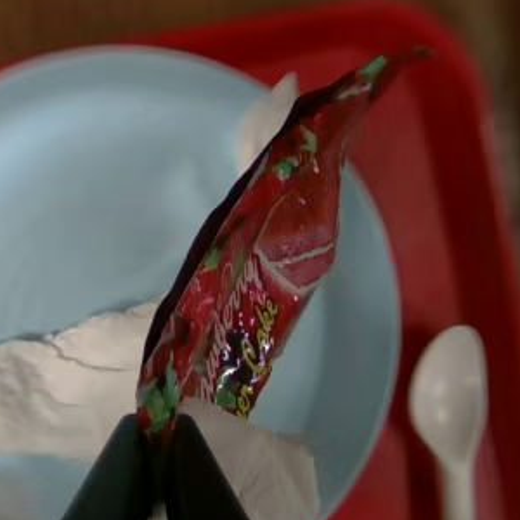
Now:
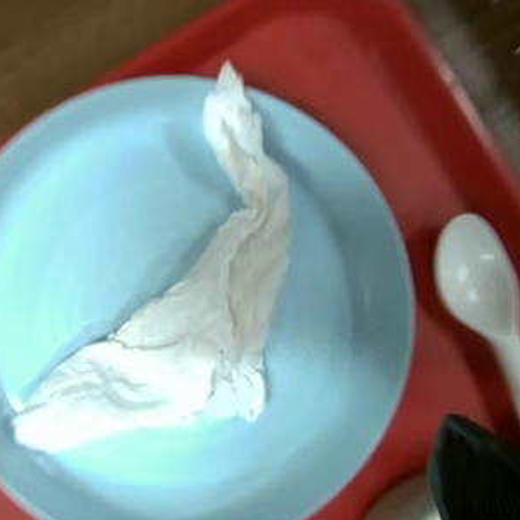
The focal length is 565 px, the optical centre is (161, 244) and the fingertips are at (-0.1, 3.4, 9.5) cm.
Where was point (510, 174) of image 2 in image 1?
[519, 301]
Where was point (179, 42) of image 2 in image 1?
[241, 30]
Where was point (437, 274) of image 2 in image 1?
[415, 381]
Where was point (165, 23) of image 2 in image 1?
[230, 3]
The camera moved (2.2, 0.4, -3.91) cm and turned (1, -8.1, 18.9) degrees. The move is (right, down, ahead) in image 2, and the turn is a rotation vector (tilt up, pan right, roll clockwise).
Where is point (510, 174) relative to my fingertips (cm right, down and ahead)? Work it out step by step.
Match in image 1: (519, 301)
Lens distortion: small
Without the rotation = (519, 301) rotated by (-1, 8.1, -18.9) degrees = (642, 171)
Shift in x = 642 − 510 = 132 px
Pixels from centre = 642 − 161 = 481 px
Depth = (focal length × move right − pixels from centre × move ahead) ÷ shift = (565 × 2.2 − 481 × (-3.91)) ÷ 132 = (1243 − (-1880.71)) ÷ 132 = 3123.71 ÷ 132 = 23.7 cm
Right of the camera = (x − centre x) × depth ÷ focal length = (510 − 161) × 23.7 ÷ 565 = 14.6 cm
Down from the camera = (y − centre y) × depth ÷ focal length = (174 − 244) × 23.7 ÷ 565 = -2.9 cm
From the fingertips = (right, down, depth) − fingertips = (14.6, -2.9, 23.7) − (-0.1, 3.4, 9.5) = (14.7, -6.3, 14.2) cm
Between the fingers? no
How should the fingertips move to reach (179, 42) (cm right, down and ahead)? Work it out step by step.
Match in image 1: (241, 30)
Lens distortion: small
Without the rotation = (241, 30) rotated by (-1, 8.1, -18.9) degrees = (248, 9)
Shift in x = 248 − 179 = 69 px
Pixels from centre = 248 − 161 = 87 px
Depth = (focal length × move right − pixels from centre × move ahead) ÷ shift = (565 × 2.2 − 87 × (-3.91)) ÷ 69 = (1243 − (-340.17)) ÷ 69 = 1583.17 ÷ 69 = 22.9 cm
Right of the camera = (x − centre x) × depth ÷ focal length = (179 − 161) × 22.9 ÷ 565 = 0.7 cm
Down from the camera = (y − centre y) × depth ÷ focal length = (42 − 244) × 22.9 ÷ 565 = -8.2 cm
From the fingertips = (right, down, depth) − fingertips = (0.7, -8.2, 22.9) − (-0.1, 3.4, 9.5) = (0.8, -11.6, 13.4) cm
Between the fingers? no
